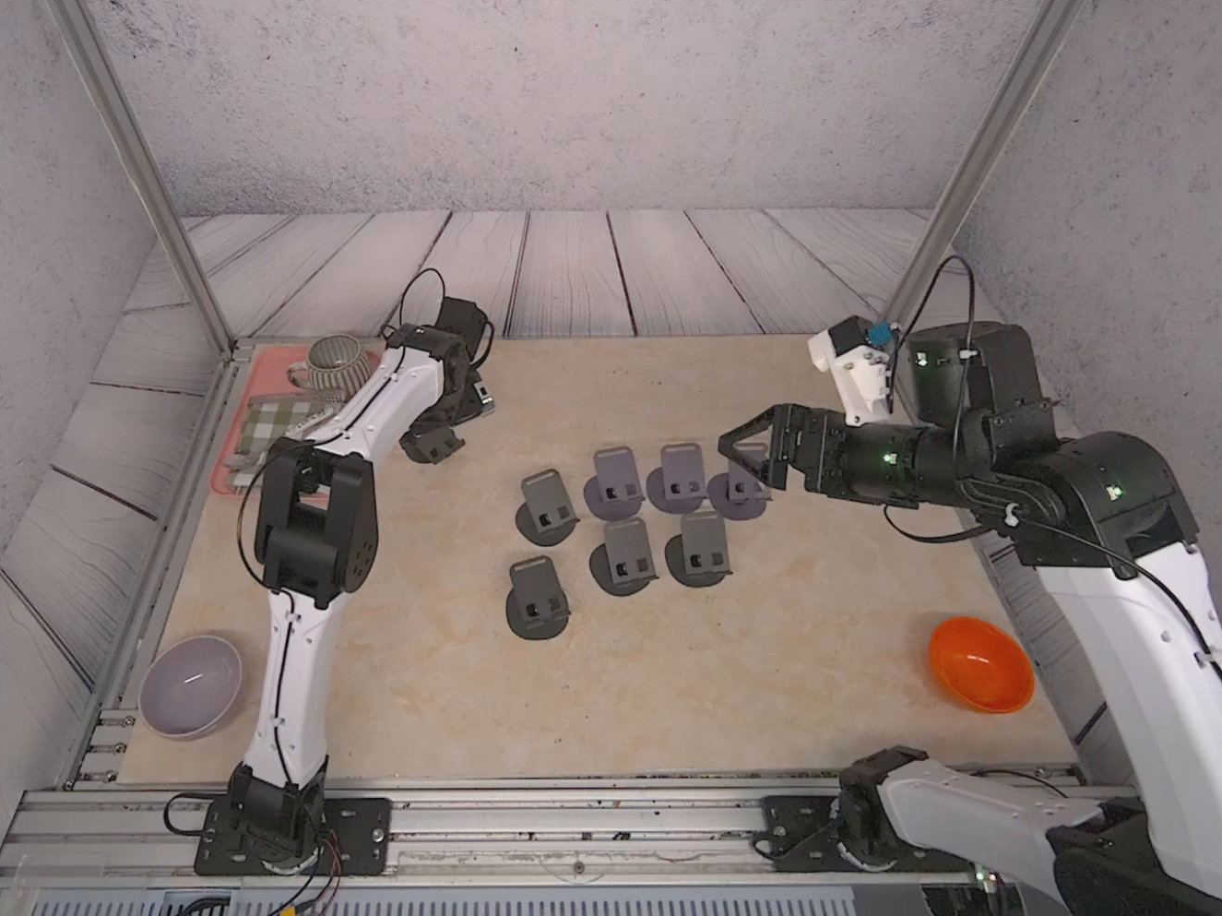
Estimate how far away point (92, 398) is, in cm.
88.4
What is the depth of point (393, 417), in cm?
66.2
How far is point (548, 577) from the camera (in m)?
0.877
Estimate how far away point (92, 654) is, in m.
0.898
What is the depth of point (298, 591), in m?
0.614
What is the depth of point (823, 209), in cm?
108.5
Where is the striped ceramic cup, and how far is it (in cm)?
(331, 362), 118.0 cm
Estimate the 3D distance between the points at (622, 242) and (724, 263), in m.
0.181
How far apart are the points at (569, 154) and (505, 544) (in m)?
0.569
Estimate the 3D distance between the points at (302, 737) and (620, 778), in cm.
38.5
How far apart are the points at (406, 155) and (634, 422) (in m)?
0.536
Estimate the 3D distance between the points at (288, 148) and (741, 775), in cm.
101.1
